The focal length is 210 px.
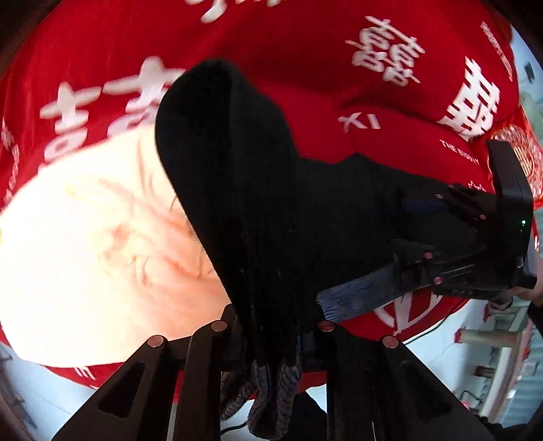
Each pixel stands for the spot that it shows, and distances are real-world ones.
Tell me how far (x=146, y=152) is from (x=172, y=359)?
258mm

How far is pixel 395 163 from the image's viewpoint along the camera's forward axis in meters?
0.353

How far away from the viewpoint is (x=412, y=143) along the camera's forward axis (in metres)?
0.379

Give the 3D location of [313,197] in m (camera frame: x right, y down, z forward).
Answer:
(0.050, -0.039, 0.257)

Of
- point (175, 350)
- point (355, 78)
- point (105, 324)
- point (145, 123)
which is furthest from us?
point (355, 78)

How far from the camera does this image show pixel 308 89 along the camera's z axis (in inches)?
13.72

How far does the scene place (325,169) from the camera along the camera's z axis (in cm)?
27.7

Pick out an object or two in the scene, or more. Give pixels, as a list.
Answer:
- pants (258, 204)
- cloth (85, 244)
- blanket (322, 51)

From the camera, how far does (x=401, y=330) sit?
27.3cm

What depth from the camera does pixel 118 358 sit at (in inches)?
6.34

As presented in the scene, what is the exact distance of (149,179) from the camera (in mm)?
216

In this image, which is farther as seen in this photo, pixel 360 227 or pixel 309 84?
pixel 309 84

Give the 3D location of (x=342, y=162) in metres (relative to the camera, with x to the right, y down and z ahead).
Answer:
(0.105, -0.100, 0.290)

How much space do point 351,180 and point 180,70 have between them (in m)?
0.339

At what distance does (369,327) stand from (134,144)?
430mm

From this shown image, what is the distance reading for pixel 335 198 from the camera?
265 millimetres

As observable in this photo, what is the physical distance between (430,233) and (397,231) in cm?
7.9
